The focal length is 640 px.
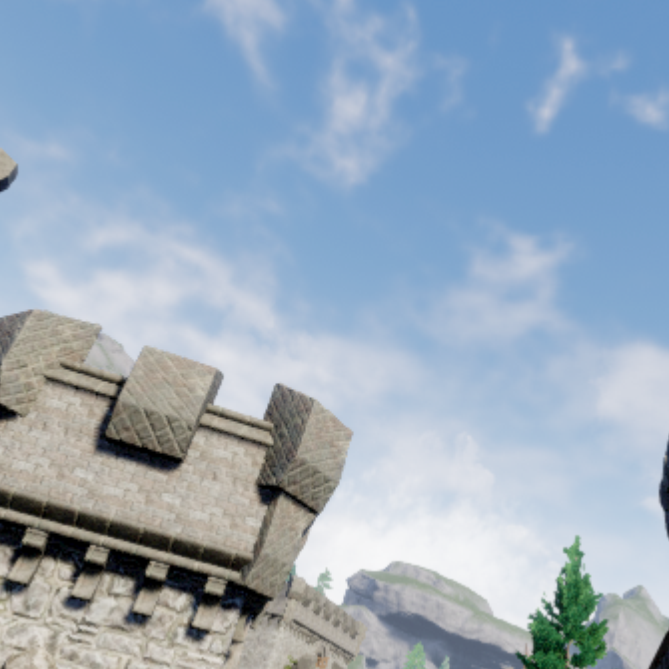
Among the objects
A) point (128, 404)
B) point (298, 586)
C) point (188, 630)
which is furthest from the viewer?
point (298, 586)

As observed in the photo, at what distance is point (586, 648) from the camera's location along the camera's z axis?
22.9m

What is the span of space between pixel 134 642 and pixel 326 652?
61.6m

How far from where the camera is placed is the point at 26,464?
11329 mm

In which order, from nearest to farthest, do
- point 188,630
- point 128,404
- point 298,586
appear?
point 188,630, point 128,404, point 298,586

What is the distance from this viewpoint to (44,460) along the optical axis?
1141 cm

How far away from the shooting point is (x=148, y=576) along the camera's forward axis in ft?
35.5

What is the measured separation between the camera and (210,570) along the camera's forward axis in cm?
1093

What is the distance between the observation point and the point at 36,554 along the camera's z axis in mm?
10907

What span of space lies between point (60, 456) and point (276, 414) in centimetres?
376

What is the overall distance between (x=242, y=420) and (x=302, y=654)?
56.5 meters

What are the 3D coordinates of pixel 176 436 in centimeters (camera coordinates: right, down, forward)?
(-270, 190, 1158)

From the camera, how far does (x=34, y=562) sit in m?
10.9

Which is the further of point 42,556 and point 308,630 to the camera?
point 308,630

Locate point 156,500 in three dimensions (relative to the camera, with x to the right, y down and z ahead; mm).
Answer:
(-3023, 2985, 11346)

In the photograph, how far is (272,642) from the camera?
56290mm

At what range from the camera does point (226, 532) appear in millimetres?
11243

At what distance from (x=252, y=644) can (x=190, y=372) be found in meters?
52.8

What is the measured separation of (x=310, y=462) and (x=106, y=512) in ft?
11.6

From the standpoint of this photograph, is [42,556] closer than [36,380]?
Yes

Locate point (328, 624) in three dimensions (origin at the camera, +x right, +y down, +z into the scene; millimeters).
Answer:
(-430, 30843, 64731)

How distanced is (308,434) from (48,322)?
16.6 ft

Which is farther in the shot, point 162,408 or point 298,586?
point 298,586
